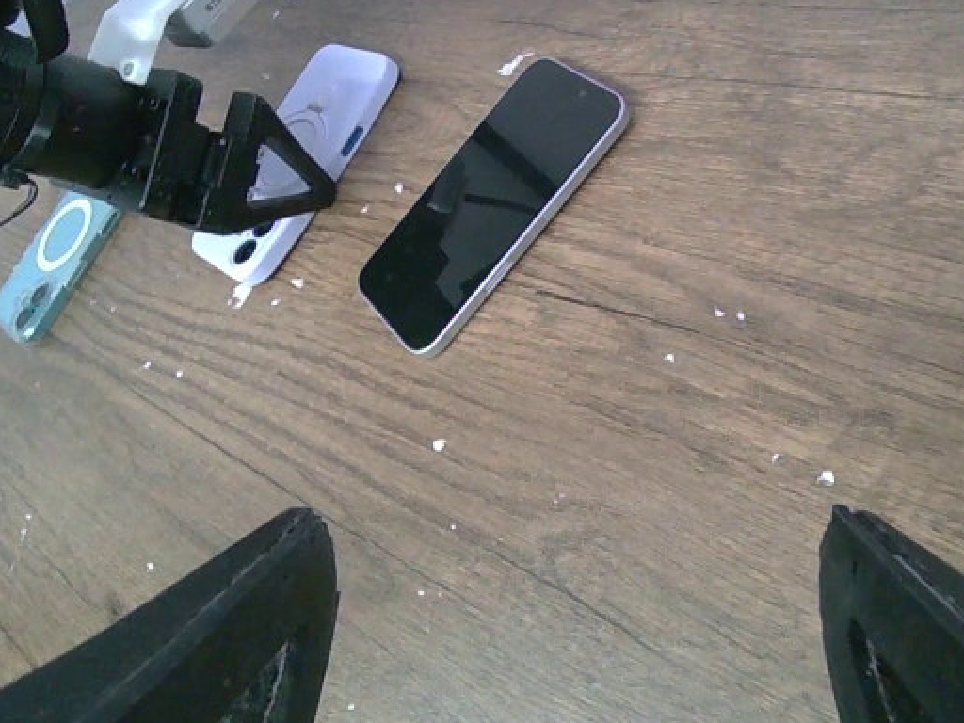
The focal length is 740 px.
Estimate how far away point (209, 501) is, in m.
0.358
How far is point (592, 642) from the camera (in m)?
0.247
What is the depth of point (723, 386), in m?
0.261
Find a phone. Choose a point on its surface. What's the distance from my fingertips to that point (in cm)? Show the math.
Where the fingertips would meet: at (579, 555), depth ≈ 9.5 cm
Phone: at (552, 128), depth ≈ 33.9 cm
Ahead = object depth - fingertip depth = 33.9 - 9.5 = 24.4 cm
Right of the fingertips ≈ -0.8 cm
Down from the fingertips ≈ -10.9 cm
Distance = √(ahead² + right² + down²) = √(24.4² + (-0.8)² + (-10.9)²) = 26.7 cm
